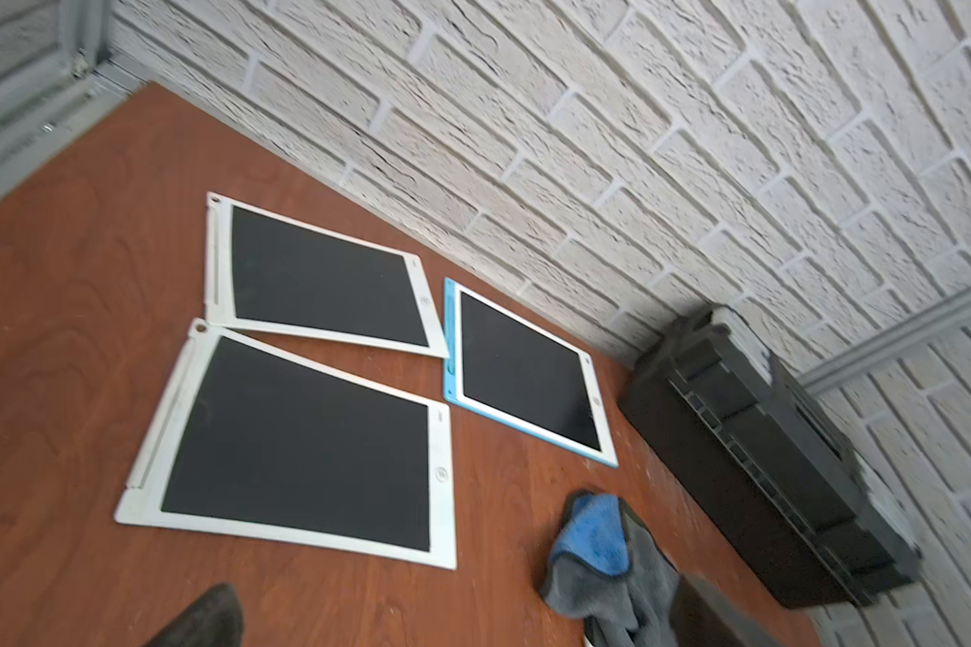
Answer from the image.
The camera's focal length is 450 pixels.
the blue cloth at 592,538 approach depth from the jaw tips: 25.9 cm
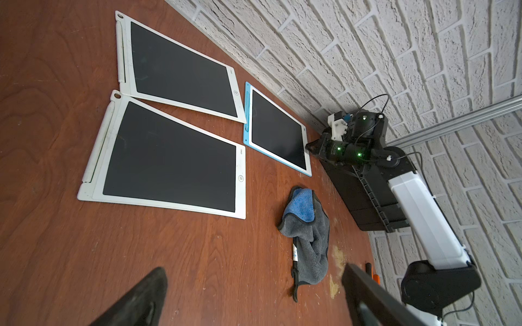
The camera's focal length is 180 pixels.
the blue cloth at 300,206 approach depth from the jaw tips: 29.8 cm
